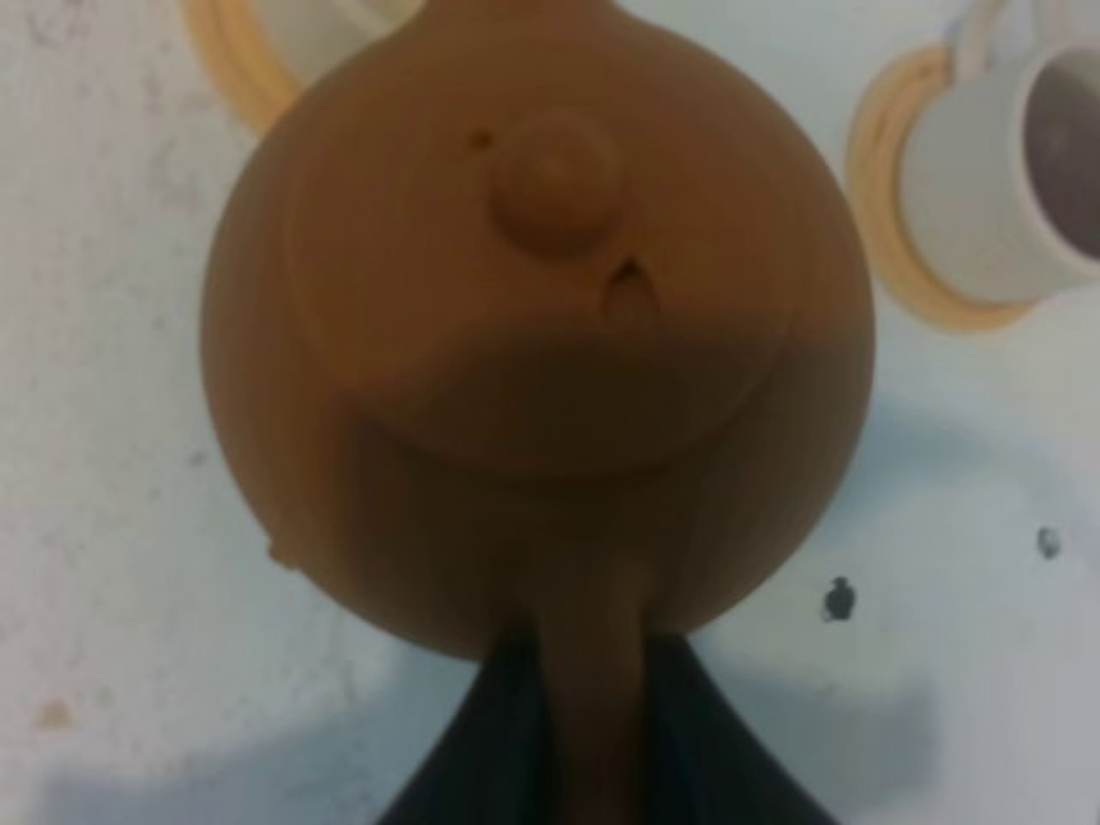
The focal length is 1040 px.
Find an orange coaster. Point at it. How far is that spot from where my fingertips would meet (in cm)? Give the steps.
Where the fingertips would meet: pixel (575, 675), depth ≈ 12.0 cm
Orange coaster: pixel (238, 55), depth ≈ 19.1 cm
Ahead = object depth - fingertip depth = 19.1 - 12.0 = 7.1 cm
Right of the fingertips ≈ -6.0 cm
Down from the fingertips ≈ -9.5 cm
Total distance = √(ahead² + right² + down²) = √(7.1² + (-6.0)² + (-9.5)²) = 13.3 cm
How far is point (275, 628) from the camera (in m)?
0.19
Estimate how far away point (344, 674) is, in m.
0.20
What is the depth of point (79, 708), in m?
0.18
